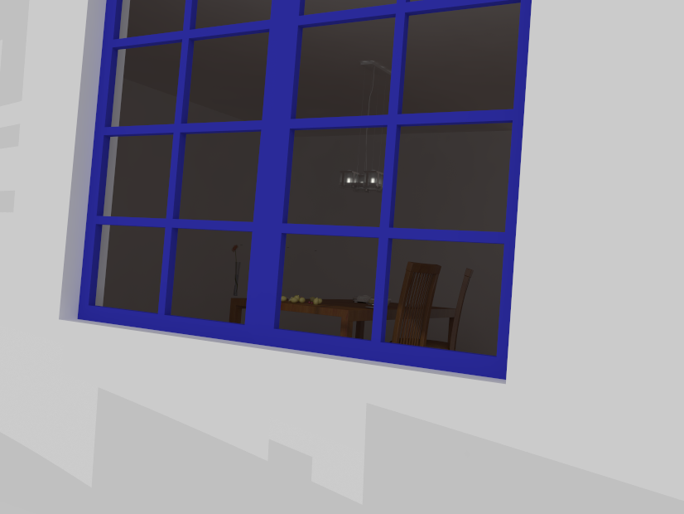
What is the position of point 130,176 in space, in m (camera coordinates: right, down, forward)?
(-1.87, -0.72, 6.53)

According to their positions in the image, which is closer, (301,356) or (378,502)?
(378,502)

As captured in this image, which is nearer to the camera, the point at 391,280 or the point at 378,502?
the point at 378,502

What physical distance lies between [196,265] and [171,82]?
6.09ft

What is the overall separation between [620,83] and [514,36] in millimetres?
2928

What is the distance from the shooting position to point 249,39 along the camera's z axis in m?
5.00

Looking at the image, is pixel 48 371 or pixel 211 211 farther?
pixel 211 211

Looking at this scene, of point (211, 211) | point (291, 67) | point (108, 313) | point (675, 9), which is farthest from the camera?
point (211, 211)

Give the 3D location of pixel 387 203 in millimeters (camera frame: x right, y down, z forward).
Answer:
(134, -158, 2166)

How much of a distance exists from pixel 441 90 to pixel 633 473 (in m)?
4.64

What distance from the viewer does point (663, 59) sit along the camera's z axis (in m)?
1.72

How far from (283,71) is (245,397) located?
1.05 m

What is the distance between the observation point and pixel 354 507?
207 centimetres

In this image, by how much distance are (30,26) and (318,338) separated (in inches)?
69.7

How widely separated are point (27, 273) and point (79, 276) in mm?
212

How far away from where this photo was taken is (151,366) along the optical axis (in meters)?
2.49

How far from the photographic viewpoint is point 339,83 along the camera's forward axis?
5979 millimetres

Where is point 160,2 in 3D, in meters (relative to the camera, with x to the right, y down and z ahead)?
(-1.10, -1.53, 4.43)

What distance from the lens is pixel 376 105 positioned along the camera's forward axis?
6.66m

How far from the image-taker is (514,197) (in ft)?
6.46

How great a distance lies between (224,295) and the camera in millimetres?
7745

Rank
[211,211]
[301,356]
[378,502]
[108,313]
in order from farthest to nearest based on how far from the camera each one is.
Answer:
1. [211,211]
2. [108,313]
3. [301,356]
4. [378,502]

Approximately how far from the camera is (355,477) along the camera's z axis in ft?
6.80
